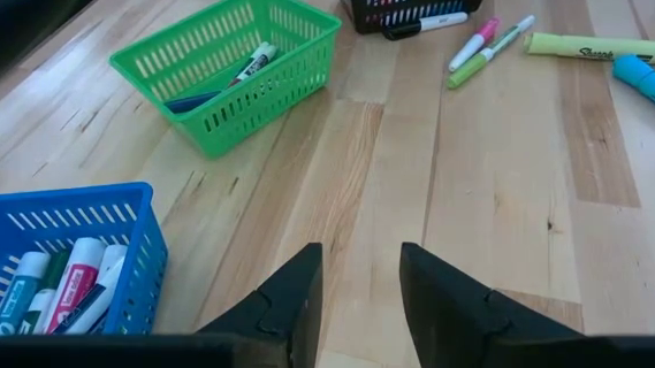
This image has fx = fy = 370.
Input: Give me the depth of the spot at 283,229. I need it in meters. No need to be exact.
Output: 0.25
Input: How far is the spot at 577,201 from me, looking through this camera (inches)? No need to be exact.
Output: 10
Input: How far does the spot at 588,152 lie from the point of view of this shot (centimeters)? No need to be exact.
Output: 27
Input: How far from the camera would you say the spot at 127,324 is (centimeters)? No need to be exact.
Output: 17
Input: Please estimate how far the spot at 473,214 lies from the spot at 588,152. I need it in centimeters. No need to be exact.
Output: 10
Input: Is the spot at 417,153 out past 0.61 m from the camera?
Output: no
